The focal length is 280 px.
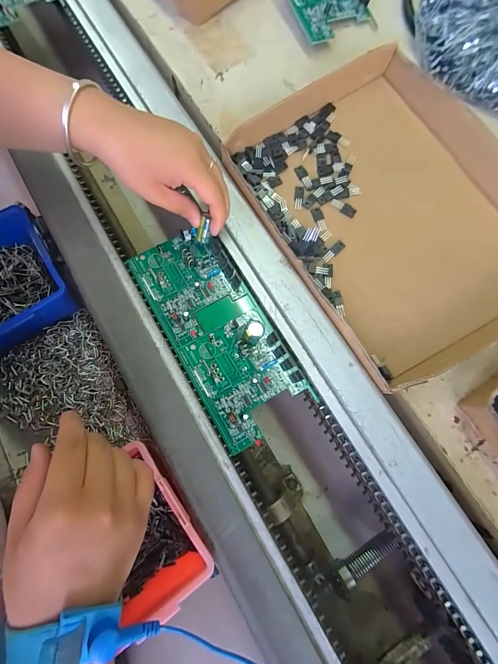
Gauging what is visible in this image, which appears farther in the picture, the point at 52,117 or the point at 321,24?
the point at 321,24

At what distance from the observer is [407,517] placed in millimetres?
244

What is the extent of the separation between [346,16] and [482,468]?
1.816ft

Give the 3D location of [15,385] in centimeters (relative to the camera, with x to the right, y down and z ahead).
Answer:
(-24.5, 5.7, 27.1)

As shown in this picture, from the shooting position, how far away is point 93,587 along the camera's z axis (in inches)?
5.89

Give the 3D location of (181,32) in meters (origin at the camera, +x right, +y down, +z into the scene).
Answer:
(-0.096, -0.408, 0.391)

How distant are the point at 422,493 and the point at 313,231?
262 mm

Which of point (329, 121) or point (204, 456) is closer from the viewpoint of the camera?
point (204, 456)

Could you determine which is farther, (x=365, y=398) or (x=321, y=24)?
(x=321, y=24)

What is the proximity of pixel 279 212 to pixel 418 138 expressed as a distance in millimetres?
181

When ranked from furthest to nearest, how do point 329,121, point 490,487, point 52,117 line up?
1. point 329,121
2. point 490,487
3. point 52,117

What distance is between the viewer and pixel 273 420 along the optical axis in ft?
1.192

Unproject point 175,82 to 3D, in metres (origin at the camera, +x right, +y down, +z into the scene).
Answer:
(-0.101, -0.330, 0.377)

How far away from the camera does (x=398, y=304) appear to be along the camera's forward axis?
0.312m

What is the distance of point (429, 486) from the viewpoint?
0.817 ft

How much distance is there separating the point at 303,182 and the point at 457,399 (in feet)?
0.907

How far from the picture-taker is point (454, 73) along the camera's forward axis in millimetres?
355

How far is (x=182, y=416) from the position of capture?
0.243 meters

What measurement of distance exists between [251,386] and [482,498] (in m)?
0.237

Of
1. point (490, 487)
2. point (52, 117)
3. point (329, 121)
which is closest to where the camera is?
point (52, 117)

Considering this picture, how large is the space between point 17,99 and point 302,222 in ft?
0.877

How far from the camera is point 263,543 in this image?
0.225 meters

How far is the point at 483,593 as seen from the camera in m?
0.233
